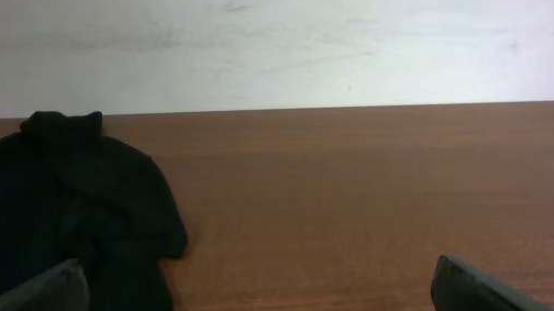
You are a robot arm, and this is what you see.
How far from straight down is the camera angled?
59°
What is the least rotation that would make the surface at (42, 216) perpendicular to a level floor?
81°
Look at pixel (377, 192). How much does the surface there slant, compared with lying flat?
0°
